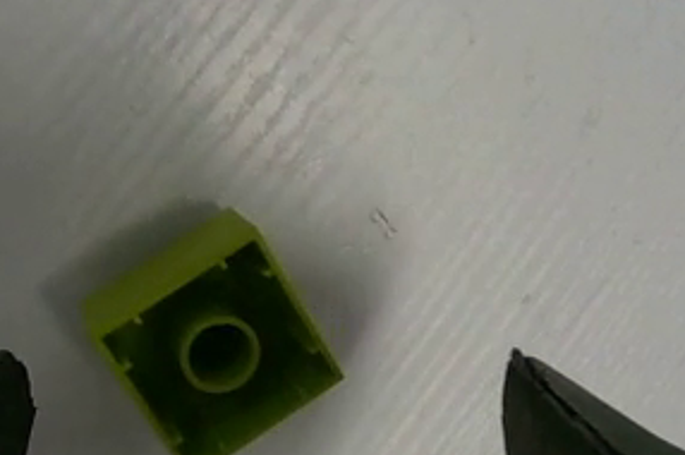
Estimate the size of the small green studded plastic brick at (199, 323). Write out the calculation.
Actual size ≈ 3.5 cm
Endpoints: (157, 257), (267, 428)
Apparent size = √((267 − 157)² + (428 − 257)²) = 203 px
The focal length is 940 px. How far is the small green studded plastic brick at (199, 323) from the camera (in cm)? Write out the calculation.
Distance = focal length × actual size ÷ apparent size = 940 × 3.5 ÷ 203 = 16.2 cm
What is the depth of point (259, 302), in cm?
15.8
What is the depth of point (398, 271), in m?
0.184
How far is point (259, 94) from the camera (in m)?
0.167
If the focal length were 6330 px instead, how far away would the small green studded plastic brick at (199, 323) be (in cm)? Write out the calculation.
Distance = focal length × actual size ÷ apparent size = 6330 × 3.5 ÷ 203 = 109.1 cm
